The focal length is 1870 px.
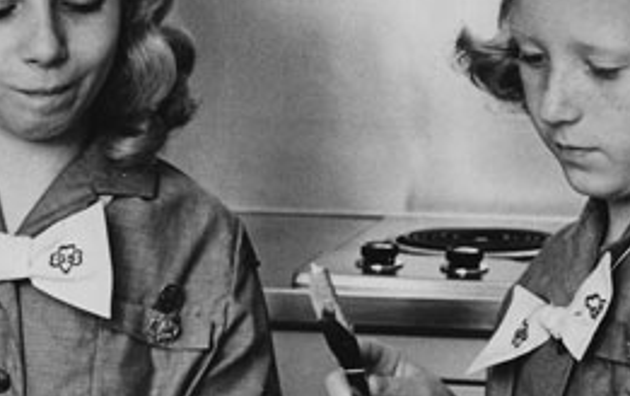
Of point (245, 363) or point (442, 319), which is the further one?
point (442, 319)

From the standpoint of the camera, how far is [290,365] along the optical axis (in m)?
2.63

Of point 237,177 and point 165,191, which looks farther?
point 237,177

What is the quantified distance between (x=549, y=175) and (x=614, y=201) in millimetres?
1608

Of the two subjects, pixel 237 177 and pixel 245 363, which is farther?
pixel 237 177

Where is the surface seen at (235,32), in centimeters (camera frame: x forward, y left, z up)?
(330, 14, 29)

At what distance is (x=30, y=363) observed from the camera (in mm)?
1668

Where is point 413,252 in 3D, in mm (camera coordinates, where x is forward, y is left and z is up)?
(2886, -152, -83)

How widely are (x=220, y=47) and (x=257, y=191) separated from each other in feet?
0.87

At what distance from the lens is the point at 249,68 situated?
130 inches

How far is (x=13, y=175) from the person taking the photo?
68.4 inches

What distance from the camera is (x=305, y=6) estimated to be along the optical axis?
10.7 ft

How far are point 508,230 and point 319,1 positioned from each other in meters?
0.55

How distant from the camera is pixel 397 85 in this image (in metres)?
3.25

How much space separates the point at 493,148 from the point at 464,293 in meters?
0.70

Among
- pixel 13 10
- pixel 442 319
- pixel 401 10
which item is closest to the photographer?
pixel 13 10

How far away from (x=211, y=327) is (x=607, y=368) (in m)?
0.38

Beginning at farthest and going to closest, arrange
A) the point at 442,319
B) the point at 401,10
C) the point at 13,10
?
the point at 401,10 → the point at 442,319 → the point at 13,10

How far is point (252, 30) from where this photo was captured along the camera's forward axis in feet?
10.8

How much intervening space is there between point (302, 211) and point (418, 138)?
243mm

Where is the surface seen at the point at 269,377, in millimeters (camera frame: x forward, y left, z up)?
(1747, 43, -168)

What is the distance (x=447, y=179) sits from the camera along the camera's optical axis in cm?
325

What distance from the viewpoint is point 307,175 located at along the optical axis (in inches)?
130
